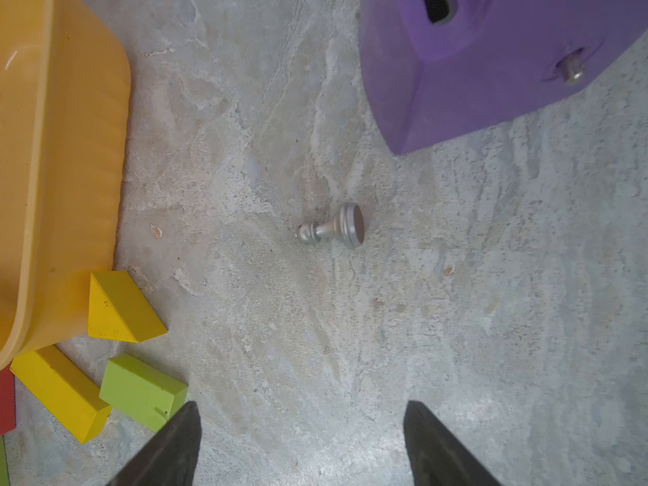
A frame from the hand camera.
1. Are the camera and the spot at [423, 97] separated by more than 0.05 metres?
Yes.
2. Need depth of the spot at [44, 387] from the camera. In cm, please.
18.8 centimetres.
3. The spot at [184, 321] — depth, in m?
0.191 metres.
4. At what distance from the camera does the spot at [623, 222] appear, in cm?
15.1 centimetres.
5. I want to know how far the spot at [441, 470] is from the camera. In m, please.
0.070 metres.
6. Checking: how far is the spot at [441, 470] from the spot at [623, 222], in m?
0.159 metres.
